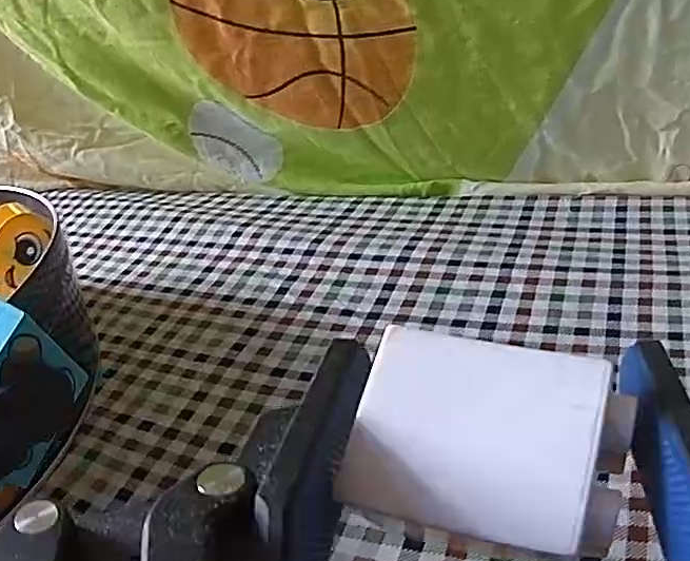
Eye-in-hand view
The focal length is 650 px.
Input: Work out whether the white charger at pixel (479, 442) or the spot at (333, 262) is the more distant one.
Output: The spot at (333, 262).
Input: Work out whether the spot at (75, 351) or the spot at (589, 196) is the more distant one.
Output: The spot at (589, 196).
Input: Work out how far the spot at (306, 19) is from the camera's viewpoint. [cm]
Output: About 35.4 centimetres.
